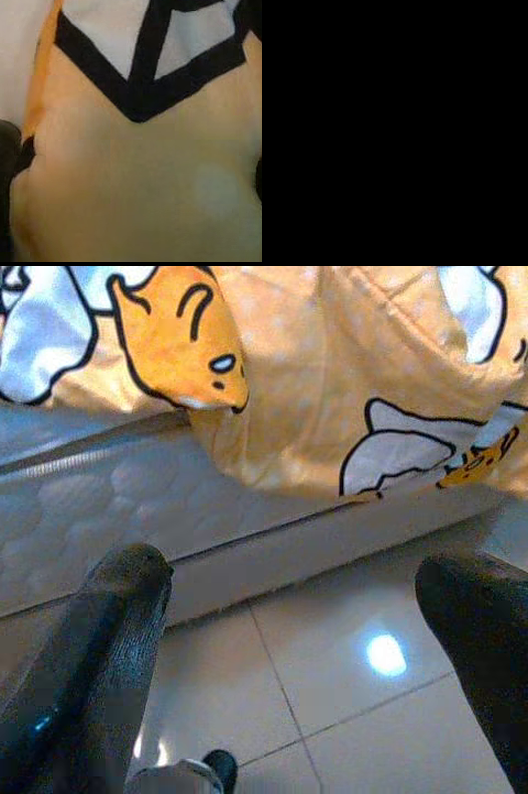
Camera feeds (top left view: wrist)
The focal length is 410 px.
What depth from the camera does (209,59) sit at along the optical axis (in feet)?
0.30

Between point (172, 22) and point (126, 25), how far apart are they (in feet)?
0.03

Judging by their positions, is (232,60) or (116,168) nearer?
(116,168)

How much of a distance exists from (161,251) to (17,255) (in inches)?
1.08

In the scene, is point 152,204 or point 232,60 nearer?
point 152,204

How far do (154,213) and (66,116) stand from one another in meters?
0.02

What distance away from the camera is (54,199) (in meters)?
0.07

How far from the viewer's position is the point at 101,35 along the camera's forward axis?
8.7 cm

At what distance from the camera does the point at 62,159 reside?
2.84 inches

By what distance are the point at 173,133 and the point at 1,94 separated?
0.140ft

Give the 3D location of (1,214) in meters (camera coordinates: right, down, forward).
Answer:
(-0.023, 0.015, 0.071)

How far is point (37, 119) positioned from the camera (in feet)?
0.25

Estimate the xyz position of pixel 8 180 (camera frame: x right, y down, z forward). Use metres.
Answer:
(-0.022, 0.009, 0.073)

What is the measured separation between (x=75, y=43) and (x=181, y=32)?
0.02 metres

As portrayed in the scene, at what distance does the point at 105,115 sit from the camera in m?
0.07

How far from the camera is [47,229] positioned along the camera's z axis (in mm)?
71

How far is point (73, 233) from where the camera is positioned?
0.232ft

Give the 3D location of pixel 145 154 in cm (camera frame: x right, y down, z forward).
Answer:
(0.2, 0.4, 7.5)

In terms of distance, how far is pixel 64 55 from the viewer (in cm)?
8.0
